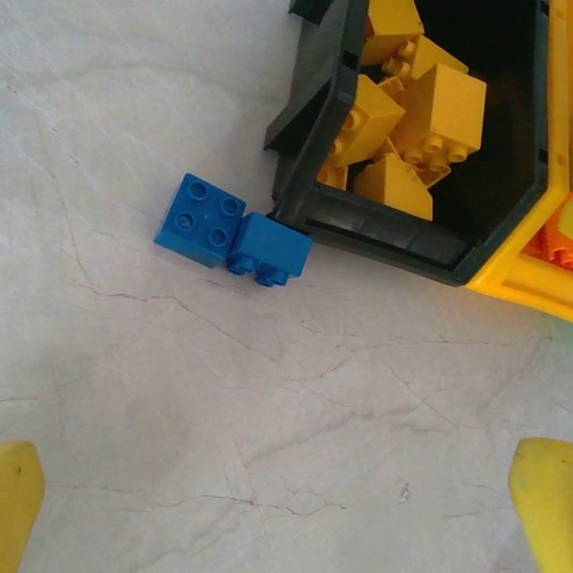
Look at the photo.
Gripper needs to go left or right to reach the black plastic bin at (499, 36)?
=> Right
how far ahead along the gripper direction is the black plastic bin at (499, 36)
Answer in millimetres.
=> 230 millimeters
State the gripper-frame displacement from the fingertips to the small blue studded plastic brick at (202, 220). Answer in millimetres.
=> Left 31 millimeters, up 7 millimeters, forward 135 millimeters
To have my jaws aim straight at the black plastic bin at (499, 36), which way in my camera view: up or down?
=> Up
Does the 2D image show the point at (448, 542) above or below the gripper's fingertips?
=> Below
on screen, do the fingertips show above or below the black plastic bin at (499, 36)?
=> Below
